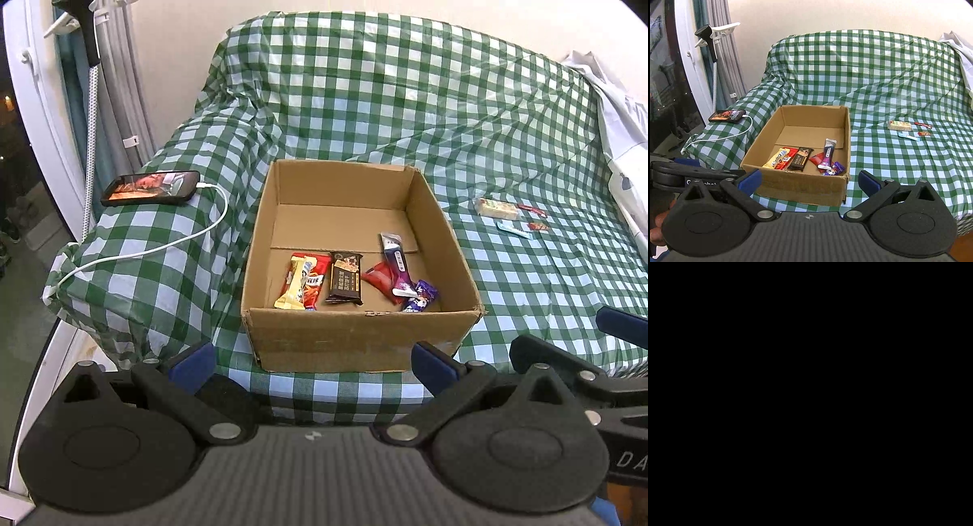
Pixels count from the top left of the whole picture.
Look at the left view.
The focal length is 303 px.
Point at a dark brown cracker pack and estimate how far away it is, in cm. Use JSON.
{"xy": [345, 278], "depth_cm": 45.1}
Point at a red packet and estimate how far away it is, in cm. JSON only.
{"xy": [379, 277], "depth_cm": 46.0}
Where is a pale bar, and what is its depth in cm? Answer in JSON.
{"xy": [496, 208], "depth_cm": 62.8}
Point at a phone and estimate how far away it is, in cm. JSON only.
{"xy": [152, 189], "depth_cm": 39.8}
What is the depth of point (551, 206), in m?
0.689
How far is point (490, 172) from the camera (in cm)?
69.3
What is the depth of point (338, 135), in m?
0.737
